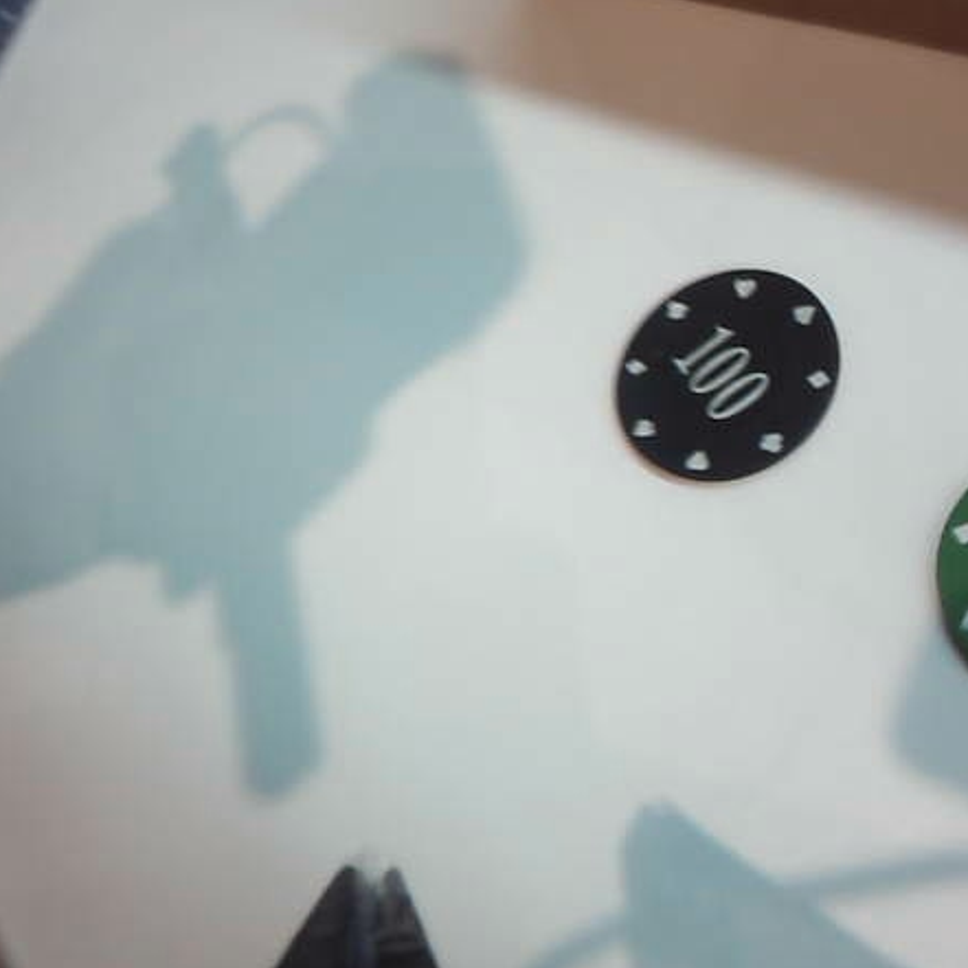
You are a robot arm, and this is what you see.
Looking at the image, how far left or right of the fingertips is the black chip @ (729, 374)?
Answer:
2.1 inches right
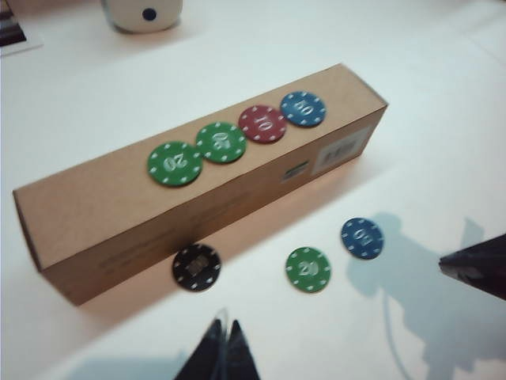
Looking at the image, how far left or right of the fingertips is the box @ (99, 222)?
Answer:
3.7 inches left
